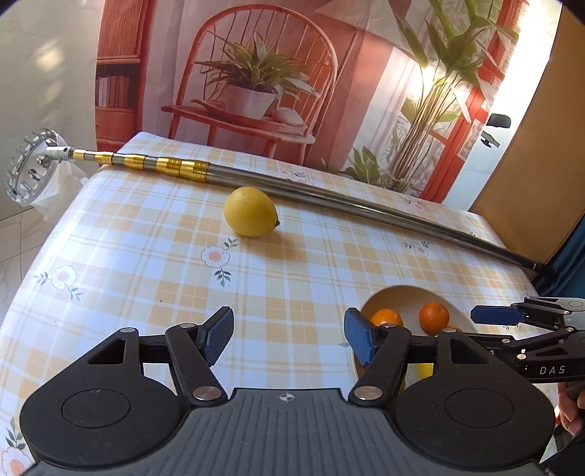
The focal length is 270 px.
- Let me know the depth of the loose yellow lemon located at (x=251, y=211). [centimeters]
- 29 cm.
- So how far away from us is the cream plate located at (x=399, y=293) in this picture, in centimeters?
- It's roughly 29 cm from the lens.
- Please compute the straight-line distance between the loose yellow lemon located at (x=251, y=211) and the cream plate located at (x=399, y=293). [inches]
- approx 7 in
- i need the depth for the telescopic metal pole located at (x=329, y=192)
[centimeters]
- About 40 cm from the camera.
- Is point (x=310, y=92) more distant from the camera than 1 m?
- nope
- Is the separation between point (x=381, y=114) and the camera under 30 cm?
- nope
